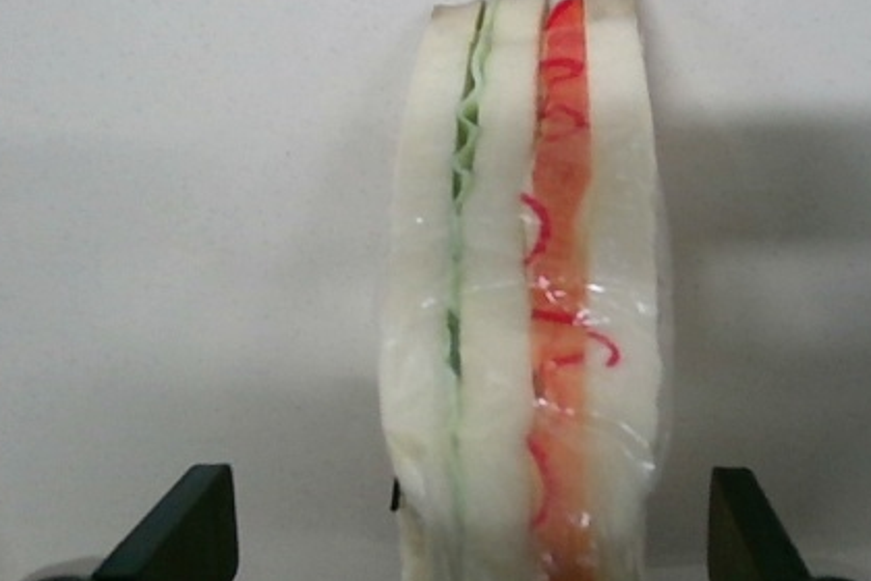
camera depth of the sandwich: 5 inches
